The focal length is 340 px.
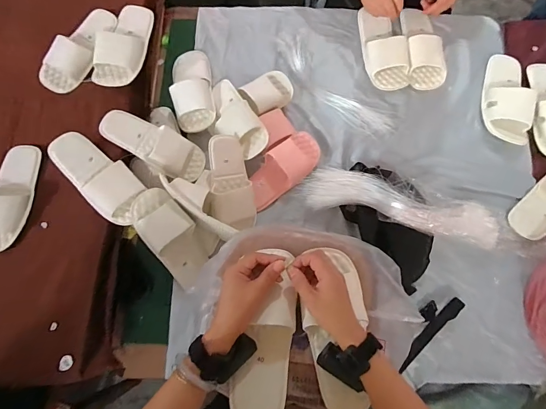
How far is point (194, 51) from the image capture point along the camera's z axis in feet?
3.038

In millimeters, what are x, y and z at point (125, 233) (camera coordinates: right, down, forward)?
(-340, 67, 802)

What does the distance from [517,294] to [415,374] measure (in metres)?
0.302

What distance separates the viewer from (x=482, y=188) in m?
0.804

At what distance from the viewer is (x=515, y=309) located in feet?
2.400

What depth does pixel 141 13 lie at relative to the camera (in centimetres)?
82.7

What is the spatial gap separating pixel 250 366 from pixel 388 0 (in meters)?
0.879

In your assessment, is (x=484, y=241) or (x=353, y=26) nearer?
(x=484, y=241)

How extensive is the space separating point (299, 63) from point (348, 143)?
274 millimetres

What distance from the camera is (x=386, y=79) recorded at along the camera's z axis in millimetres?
889

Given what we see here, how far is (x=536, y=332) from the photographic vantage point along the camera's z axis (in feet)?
2.322

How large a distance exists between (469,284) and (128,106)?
88.3 centimetres

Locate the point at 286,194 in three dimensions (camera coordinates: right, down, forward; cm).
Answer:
(3.3, -2.5, 80.9)

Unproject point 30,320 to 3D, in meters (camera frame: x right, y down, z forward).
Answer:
(-0.455, 0.218, 0.660)

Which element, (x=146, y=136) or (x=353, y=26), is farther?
(x=353, y=26)

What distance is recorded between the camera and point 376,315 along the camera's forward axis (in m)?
0.521

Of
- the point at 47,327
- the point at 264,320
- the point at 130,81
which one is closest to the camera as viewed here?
the point at 264,320

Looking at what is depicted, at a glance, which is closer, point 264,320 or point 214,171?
point 264,320

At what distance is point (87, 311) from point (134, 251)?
0.579 feet

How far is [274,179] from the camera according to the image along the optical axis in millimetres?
795

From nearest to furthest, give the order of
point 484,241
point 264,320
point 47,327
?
point 264,320 < point 47,327 < point 484,241

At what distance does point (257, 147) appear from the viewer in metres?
0.796

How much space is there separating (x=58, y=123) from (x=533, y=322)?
1151 mm
